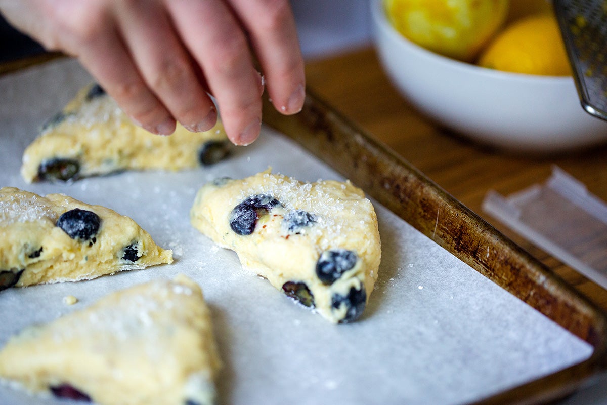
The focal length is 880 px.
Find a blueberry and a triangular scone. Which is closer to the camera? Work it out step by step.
Blueberry: at (251, 213), depth ≈ 32.3 cm
Triangular scone: at (112, 143), depth ≈ 37.0 cm
Comparison: 32.3 < 37.0
Closer: blueberry
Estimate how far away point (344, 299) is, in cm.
29.8
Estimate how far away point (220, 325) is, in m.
0.302
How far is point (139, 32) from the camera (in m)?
0.257
